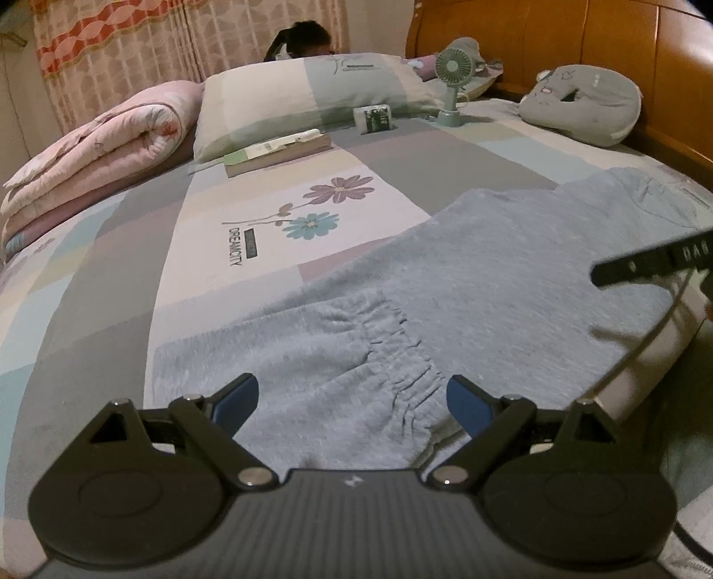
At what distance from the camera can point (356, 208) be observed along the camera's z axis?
44.5cm

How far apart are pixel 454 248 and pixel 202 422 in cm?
29.9

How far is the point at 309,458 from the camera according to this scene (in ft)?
0.59

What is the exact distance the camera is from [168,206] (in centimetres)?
59.2

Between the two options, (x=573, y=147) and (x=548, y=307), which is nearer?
(x=548, y=307)

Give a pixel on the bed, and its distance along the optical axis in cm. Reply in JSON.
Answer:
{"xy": [133, 276], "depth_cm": 40.4}

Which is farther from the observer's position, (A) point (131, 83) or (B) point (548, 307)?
(A) point (131, 83)

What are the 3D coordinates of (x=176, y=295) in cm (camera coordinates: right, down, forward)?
(-20.6, -0.4, 35.0)

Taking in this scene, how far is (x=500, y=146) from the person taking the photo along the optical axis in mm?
582

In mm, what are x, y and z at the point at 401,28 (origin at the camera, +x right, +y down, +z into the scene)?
(378, -2059, 1870)

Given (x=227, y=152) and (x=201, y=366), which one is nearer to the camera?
(x=201, y=366)

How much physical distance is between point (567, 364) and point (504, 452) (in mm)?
189

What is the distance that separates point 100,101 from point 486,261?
2.84 meters

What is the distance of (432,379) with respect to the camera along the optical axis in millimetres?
189

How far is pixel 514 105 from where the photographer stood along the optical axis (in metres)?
0.89

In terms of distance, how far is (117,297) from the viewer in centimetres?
37.4

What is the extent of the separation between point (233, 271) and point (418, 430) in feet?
0.94

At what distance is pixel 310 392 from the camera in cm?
21.4

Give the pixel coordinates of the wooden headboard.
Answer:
[556, 40]
